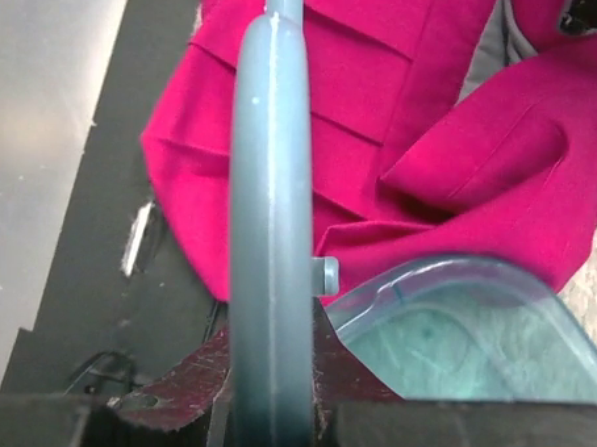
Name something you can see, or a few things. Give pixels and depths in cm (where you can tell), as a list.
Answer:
- hanger [267, 128]
- skirt [396, 103]: 34.1 cm

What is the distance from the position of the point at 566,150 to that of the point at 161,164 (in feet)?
0.744

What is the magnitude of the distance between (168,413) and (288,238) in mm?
28

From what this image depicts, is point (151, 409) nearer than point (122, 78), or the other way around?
point (151, 409)

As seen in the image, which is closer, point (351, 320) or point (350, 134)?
point (351, 320)

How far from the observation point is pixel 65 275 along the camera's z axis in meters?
0.351

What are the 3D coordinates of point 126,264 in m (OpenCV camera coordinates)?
(-0.118, 0.029, 0.355)

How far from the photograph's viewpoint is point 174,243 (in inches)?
14.11

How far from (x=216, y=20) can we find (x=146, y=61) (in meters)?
0.060

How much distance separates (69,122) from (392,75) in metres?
0.222

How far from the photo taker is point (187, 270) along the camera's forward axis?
35.9 centimetres

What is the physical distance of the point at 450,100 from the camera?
34.3 cm

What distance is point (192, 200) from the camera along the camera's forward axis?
328 millimetres

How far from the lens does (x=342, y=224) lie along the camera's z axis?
33.8 cm

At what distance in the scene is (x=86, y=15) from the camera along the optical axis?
0.361 meters

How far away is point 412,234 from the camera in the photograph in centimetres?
30.0

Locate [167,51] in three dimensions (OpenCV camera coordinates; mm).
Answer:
(-91, -119, 363)

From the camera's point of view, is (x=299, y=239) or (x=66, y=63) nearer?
(x=299, y=239)
